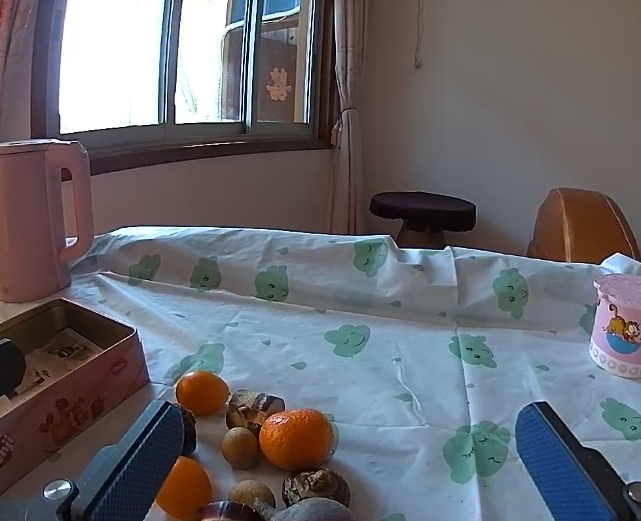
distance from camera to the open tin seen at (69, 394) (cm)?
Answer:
23.7 centimeters.
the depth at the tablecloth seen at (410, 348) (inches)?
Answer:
14.9 inches.
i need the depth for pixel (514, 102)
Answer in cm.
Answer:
211.0 centimeters.
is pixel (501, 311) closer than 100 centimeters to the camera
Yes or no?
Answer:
Yes.
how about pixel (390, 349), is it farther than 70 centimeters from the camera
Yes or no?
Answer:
No.
